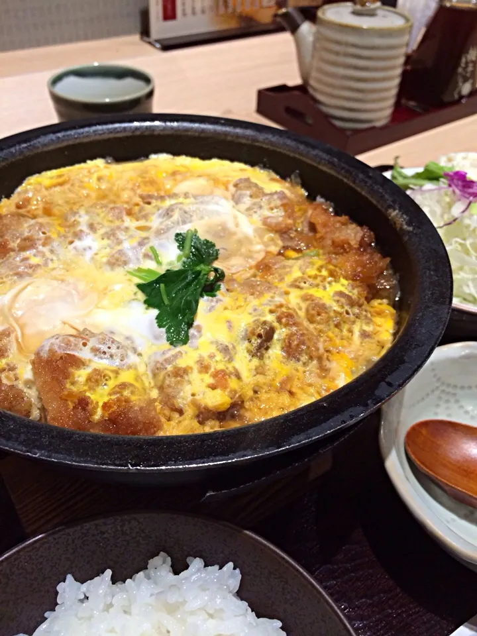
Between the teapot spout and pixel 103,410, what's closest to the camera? pixel 103,410
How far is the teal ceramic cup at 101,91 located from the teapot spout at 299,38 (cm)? approximately 15.9 cm
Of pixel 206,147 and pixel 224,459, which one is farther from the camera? pixel 206,147
